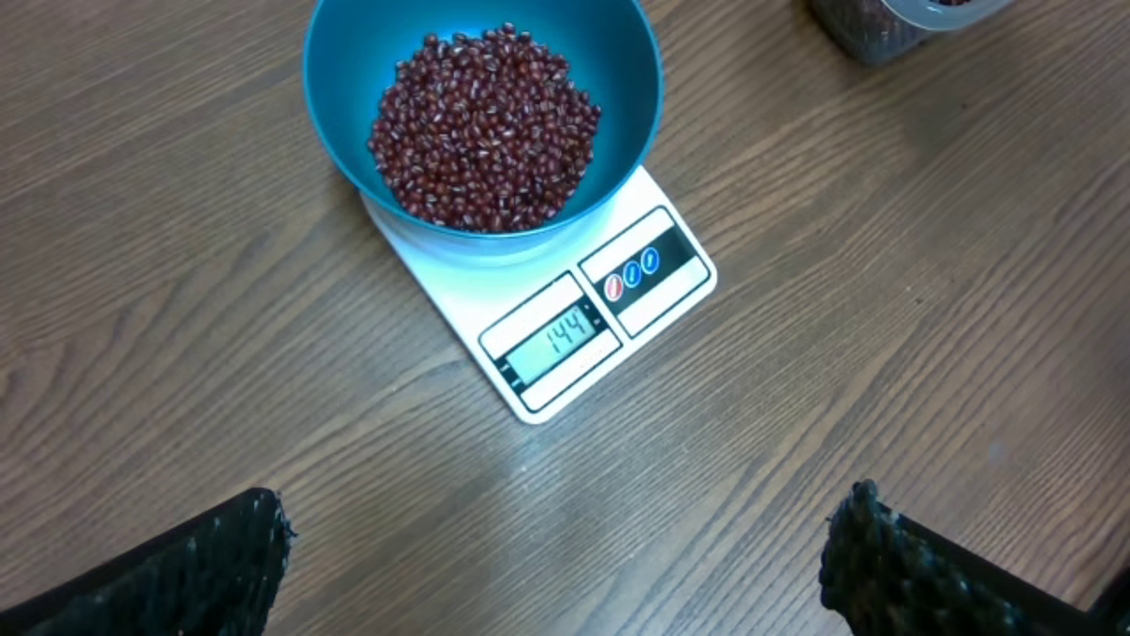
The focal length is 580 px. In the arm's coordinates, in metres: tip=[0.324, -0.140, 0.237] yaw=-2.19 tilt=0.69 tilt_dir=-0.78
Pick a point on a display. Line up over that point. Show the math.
Display: at (548, 347)
Where the gripper would land: (509, 470)
Offset right in the picture ≈ 0.019 m
Offset up in the picture ≈ 0.069 m
Picture right, in the arm's axes = (cos(yaw), sin(yaw)) = (cos(-2.19), sin(-2.19)) = (-0.580, -0.814)
Picture up, in the arm's axes = (-sin(yaw), cos(yaw)) = (0.814, -0.580)
Move = offset right × picture right + offset up × picture up = 0.019 × (-0.580, -0.814) + 0.069 × (0.814, -0.580) = (0.045, -0.055) m
Target = tip + move = (0.324, -0.140) + (0.045, -0.055) = (0.369, -0.195) m
Length of the move = √(0.045² + (-0.055)²) = 0.071 m
Lined up before moving (within 0.02 m)? 0.071 ≥ 0.02, so no
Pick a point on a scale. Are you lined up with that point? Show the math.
Scale: at (555, 302)
Where the gripper would land: (509, 470)
Offset right in the picture ≈ 0.023 m
Offset up in the picture ≈ 0.095 m
Picture right, in the arm's axes = (cos(yaw), sin(yaw)) = (cos(-2.19), sin(-2.19)) = (-0.580, -0.814)
Picture up, in the arm's axes = (-sin(yaw), cos(yaw)) = (0.814, -0.580)
Move = offset right × picture right + offset up × picture up = 0.023 × (-0.580, -0.814) + 0.095 × (0.814, -0.580) = (0.064, -0.074) m
Target = tip + move = (0.324, -0.140) + (0.064, -0.074) = (0.388, -0.214) m
Length of the move = √(0.064² + (-0.074)²) = 0.098 m
Lined up (within 0.02 m)? 0.098 ≥ 0.02, so no
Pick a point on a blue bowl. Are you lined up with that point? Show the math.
Blue bowl: at (366, 34)
Where the gripper would land: (509, 470)
Offset right in the picture ≈ -0.084 m
Offset up in the picture ≈ 0.218 m
Picture right, in the arm's axes = (cos(yaw), sin(yaw)) = (cos(-2.19), sin(-2.19)) = (-0.580, -0.814)
Picture up, in the arm's axes = (-sin(yaw), cos(yaw)) = (0.814, -0.580)
Move = offset right × picture right + offset up × picture up = -0.084 × (-0.580, -0.814) + 0.218 × (0.814, -0.580) = (0.226, -0.058) m
Target = tip + move = (0.324, -0.140) + (0.226, -0.058) = (0.550, -0.198) m
Length of the move = √(0.226² + (-0.058)²) = 0.233 m
Lined up (within 0.02 m)? 0.233 ≥ 0.02, so no
